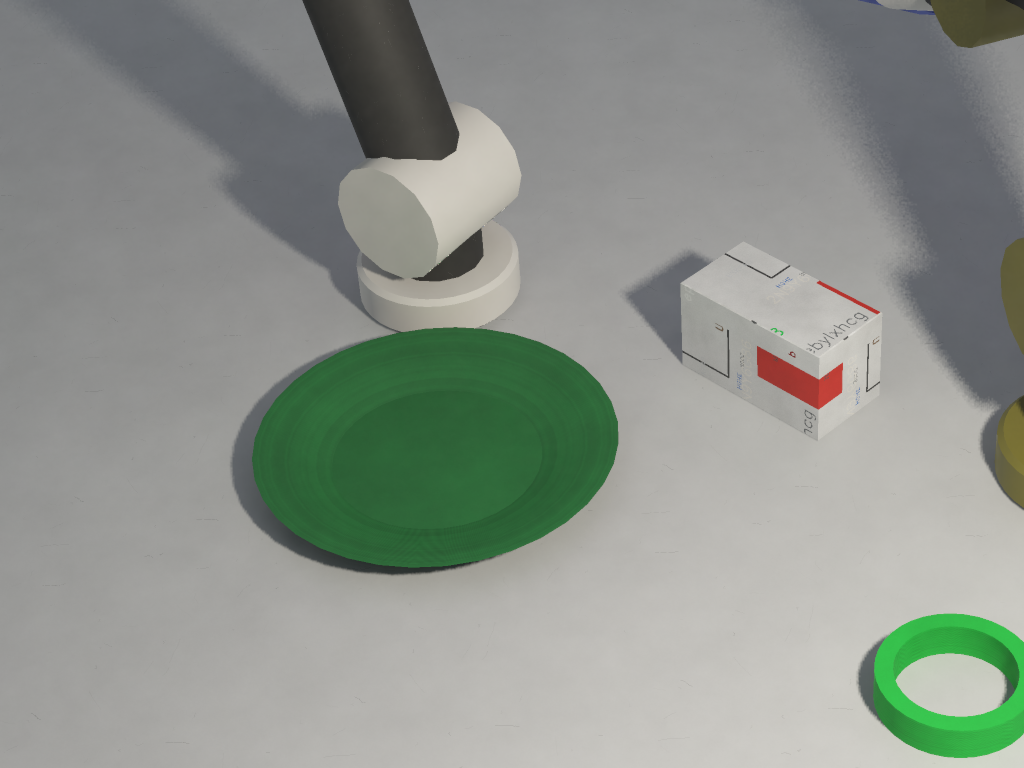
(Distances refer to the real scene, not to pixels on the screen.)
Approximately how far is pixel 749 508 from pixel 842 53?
23.06 inches

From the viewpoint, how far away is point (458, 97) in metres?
2.062

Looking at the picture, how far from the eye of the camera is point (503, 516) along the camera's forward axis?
1.637 meters

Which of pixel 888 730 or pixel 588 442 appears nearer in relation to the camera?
pixel 888 730

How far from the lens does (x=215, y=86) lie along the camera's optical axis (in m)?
2.102

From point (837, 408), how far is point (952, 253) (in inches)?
8.87

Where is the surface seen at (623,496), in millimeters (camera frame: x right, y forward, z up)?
(76, 1654, -77)

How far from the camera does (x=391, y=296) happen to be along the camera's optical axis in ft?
5.883

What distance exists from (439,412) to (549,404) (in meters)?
0.079

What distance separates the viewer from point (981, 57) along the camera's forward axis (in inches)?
80.92

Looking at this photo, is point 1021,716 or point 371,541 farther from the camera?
point 371,541

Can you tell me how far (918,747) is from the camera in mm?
1458

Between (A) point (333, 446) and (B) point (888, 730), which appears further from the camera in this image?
(A) point (333, 446)

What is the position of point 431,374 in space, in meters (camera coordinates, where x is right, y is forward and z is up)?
(-0.059, 1.758, 0.007)

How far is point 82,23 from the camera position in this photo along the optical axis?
2201 millimetres

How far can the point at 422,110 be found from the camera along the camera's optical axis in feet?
5.683

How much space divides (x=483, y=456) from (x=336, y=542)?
13.6 cm
